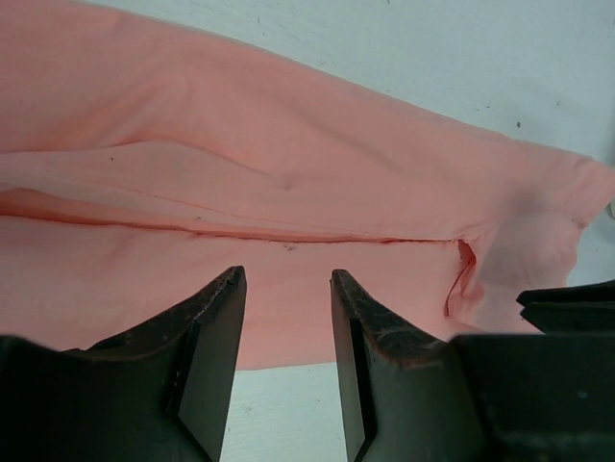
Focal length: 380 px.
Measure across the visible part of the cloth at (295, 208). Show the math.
Physical size: about 21.7 cm
Endpoints: (279, 365), (311, 69)
Apparent size = sqrt((311 - 279)^2 + (365 - 69)^2) = 298 px
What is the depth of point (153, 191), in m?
0.222
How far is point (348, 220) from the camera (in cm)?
29.7
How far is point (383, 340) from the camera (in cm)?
7.8
